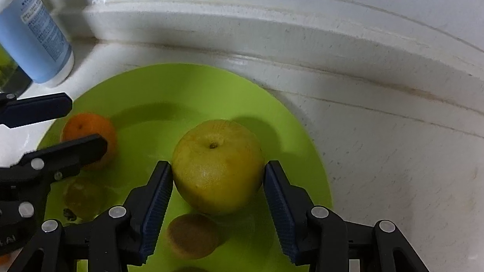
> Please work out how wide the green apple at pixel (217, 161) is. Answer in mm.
43 millimetres
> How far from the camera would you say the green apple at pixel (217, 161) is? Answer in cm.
10.0 centimetres
